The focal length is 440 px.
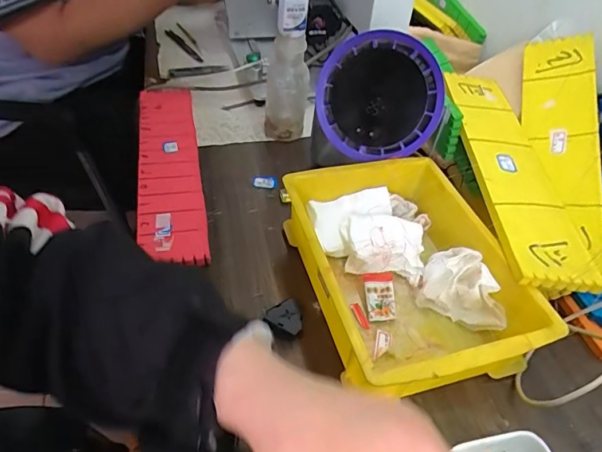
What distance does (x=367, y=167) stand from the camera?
497 mm

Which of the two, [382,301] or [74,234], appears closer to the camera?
[74,234]

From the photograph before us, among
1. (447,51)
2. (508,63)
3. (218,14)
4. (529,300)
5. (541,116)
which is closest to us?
(529,300)

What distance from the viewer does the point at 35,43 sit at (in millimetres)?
711

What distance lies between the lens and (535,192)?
1.527 ft

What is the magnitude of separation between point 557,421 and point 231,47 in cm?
72.8

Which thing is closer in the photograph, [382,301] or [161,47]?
[382,301]

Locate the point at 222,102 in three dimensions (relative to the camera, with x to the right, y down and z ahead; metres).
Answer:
(-0.123, -0.194, 0.694)

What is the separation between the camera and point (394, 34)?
1.638ft

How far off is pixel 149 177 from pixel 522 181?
428 millimetres

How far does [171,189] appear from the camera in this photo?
526 mm

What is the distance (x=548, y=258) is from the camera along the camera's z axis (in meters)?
0.398

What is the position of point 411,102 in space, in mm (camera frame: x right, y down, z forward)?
(123, -138, 493)

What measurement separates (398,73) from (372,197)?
0.466ft

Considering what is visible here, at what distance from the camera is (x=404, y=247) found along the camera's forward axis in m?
0.443

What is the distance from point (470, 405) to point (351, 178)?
25.3 centimetres

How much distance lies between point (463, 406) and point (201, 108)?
54.5 cm

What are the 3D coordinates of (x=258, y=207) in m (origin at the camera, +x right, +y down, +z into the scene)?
(-0.052, -0.023, 0.542)

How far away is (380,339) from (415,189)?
195mm

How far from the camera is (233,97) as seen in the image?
69.1 cm

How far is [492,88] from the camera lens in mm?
606

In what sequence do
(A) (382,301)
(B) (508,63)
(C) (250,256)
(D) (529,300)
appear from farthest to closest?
(B) (508,63), (C) (250,256), (A) (382,301), (D) (529,300)

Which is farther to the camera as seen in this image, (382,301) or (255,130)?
(255,130)
